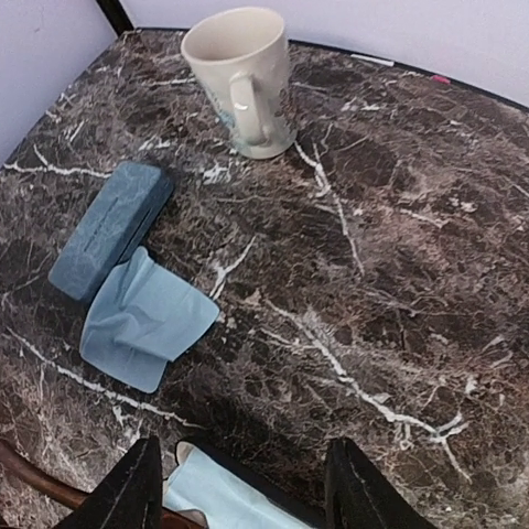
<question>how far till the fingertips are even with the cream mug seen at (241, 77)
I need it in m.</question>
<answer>About 0.249 m.</answer>
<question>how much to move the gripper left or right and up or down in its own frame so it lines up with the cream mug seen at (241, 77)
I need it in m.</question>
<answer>0.001 m to the left / 0.103 m up.</answer>
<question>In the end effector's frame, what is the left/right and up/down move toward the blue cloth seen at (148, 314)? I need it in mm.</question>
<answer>91 mm to the left / 106 mm down.</answer>
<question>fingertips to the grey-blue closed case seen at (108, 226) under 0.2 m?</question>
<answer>No.</answer>
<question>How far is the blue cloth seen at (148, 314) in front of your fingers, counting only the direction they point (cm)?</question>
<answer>About 23.4 cm.</answer>
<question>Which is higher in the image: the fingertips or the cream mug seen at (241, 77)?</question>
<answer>The cream mug seen at (241, 77).</answer>
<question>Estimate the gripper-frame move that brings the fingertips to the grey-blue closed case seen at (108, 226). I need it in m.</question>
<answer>0.136 m to the left / 0.035 m down / 0.283 m forward.</answer>
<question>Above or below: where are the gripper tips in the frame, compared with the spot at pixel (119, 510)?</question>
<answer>Above.</answer>
